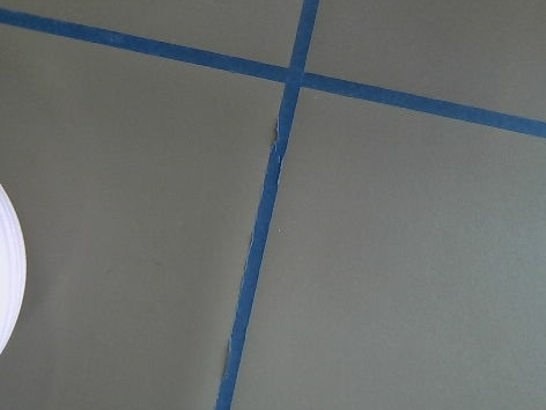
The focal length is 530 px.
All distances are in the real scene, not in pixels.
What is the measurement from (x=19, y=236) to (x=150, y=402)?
0.14 metres

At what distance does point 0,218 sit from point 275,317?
17.8 cm

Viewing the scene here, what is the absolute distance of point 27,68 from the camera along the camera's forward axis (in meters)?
0.36

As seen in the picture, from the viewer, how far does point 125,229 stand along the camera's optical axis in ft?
1.18

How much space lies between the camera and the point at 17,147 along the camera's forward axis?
358 mm

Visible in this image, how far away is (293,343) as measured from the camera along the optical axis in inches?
14.13

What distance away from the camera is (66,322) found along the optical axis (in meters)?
0.36

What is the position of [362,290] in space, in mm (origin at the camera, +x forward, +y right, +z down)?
(357, 60, 57)

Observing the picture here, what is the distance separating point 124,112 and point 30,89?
0.211ft

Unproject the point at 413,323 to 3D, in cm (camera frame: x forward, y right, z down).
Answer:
(35.7, 9.4, 7.9)

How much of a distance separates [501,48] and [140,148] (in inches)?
9.74

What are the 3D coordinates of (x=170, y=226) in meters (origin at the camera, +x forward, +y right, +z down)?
(0.358, -0.068, 0.014)

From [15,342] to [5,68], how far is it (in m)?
0.18

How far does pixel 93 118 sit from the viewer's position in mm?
356

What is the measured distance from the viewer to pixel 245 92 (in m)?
0.35

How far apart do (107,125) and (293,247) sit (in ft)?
0.48

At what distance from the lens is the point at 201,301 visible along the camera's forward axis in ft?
1.18

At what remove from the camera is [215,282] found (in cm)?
35.8
